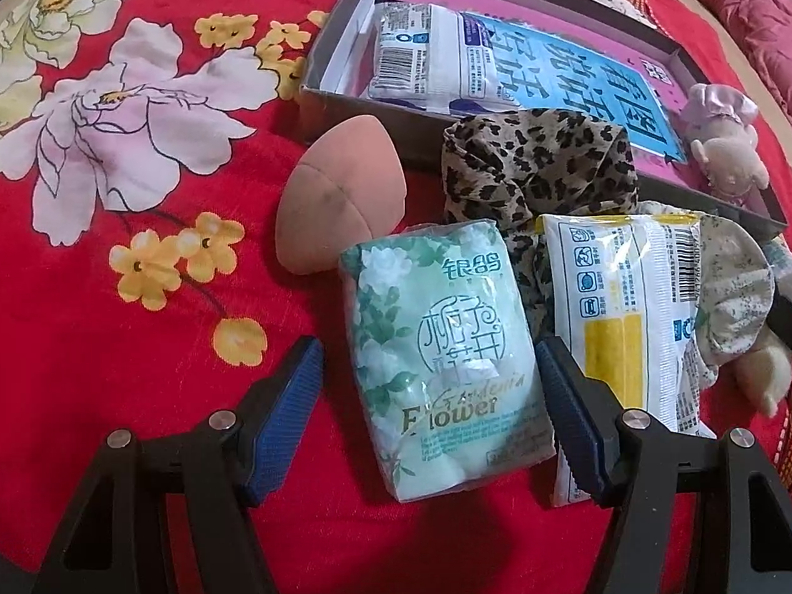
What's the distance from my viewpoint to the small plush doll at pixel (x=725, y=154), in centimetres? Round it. 19 centimetres.
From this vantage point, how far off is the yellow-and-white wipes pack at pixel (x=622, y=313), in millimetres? 113 millimetres.
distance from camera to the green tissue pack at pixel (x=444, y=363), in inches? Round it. 4 inches.
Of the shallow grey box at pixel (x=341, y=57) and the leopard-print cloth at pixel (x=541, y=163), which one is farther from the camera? The shallow grey box.
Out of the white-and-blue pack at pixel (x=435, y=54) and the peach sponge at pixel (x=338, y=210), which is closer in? The peach sponge.
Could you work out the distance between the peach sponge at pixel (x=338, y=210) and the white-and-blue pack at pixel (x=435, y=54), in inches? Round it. 4 inches.
